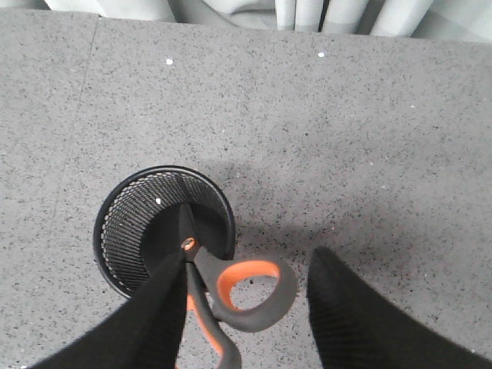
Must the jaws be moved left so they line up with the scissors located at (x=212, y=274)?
yes
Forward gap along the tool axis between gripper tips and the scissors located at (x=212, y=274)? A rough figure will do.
7 centimeters
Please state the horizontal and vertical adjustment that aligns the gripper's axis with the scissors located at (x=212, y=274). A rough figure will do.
2 centimeters left / 5 centimeters down
